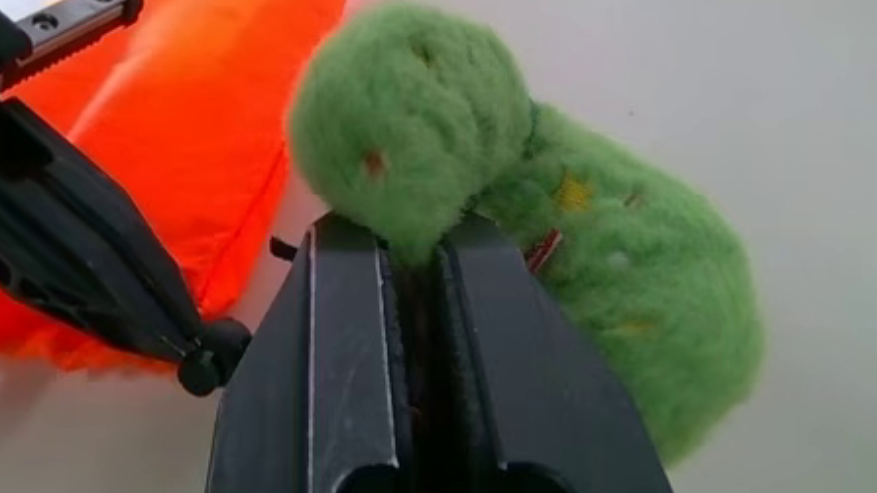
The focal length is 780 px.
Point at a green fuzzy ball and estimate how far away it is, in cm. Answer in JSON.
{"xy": [415, 124], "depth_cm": 8.7}
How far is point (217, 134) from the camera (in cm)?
22.5
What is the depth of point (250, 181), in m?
0.21
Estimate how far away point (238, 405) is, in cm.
6.4
